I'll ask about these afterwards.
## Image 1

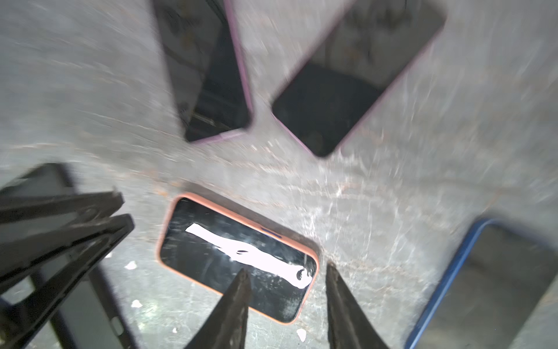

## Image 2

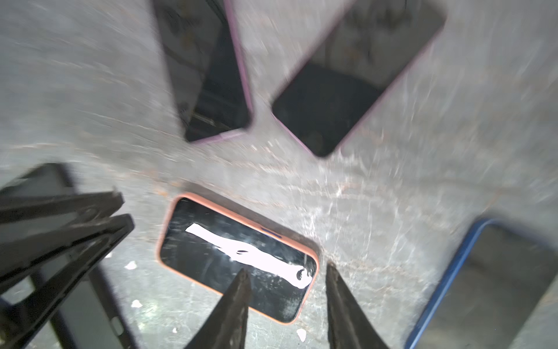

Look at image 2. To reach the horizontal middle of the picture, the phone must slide left.
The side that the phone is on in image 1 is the right.
